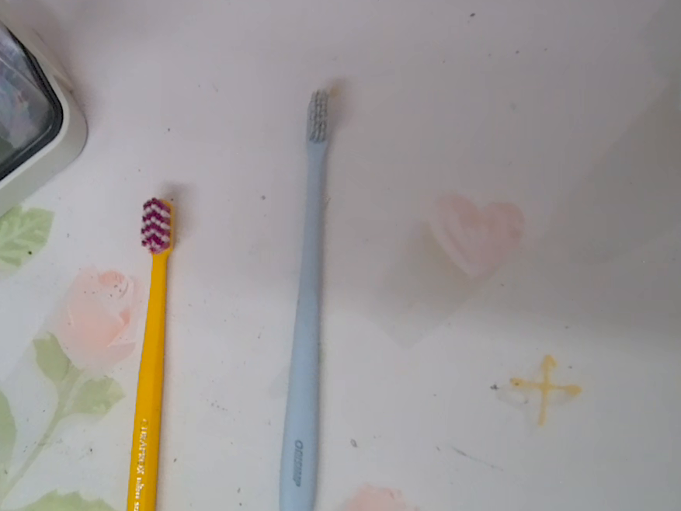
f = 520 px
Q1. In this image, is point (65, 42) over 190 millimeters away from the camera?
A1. Yep

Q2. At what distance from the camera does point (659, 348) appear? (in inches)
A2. 10 inches

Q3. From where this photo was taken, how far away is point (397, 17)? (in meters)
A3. 0.27 meters

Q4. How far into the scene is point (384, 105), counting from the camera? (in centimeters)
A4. 26 centimeters

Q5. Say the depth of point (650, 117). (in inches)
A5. 10 inches

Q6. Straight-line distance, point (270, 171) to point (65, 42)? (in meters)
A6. 0.13 meters

